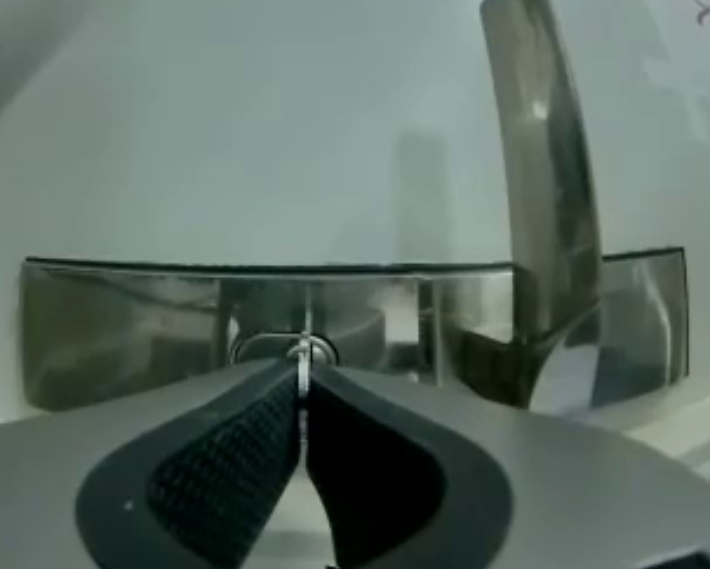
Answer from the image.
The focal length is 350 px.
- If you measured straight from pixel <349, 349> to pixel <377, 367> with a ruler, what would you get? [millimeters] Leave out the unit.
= 14
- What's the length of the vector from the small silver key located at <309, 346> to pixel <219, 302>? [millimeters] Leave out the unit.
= 40
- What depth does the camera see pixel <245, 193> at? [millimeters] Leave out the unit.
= 144
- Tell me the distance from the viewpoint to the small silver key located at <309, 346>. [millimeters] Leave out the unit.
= 141
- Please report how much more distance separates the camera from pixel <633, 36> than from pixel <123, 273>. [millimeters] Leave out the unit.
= 27
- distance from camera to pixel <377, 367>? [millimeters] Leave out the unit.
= 145
